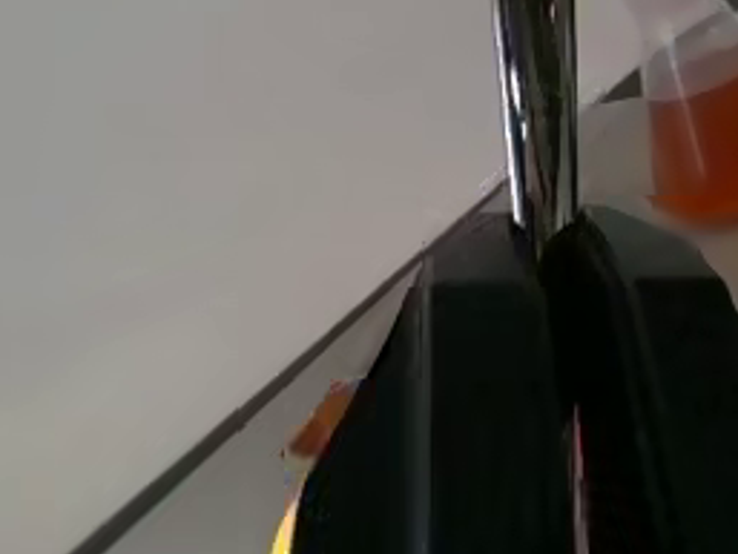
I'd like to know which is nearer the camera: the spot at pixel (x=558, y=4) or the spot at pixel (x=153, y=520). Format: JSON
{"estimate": "spot at pixel (x=558, y=4)"}
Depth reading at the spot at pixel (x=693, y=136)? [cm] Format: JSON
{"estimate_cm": 58.4}
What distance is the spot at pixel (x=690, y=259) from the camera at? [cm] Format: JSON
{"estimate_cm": 8.1}
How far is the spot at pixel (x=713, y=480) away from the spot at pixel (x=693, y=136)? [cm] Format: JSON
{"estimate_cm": 54.8}
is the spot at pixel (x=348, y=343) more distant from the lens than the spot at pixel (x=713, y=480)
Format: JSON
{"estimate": true}
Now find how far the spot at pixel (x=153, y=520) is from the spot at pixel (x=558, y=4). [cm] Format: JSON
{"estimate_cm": 57.0}
